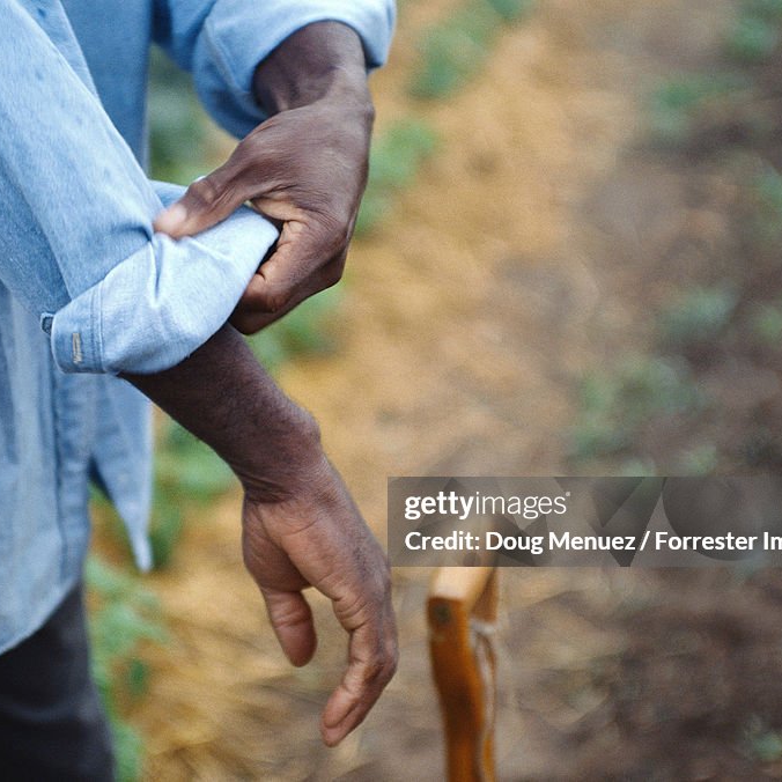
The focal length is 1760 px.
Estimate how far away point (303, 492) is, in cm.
115.3
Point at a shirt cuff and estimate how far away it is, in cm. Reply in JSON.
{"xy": [161, 297], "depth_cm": 103.2}
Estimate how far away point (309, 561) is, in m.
1.167
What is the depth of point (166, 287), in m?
1.037
